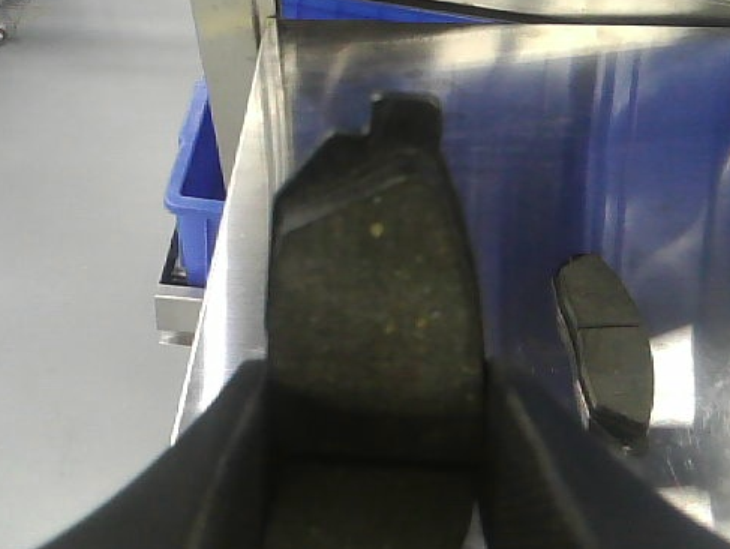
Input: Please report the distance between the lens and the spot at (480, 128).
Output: 19.0 inches
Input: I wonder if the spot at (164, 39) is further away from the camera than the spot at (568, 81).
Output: yes
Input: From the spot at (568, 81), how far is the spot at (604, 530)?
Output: 19.2 inches
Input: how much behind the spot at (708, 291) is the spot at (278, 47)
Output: 5.7 inches
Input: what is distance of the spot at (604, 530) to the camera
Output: 2.8 inches
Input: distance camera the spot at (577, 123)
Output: 19.3 inches
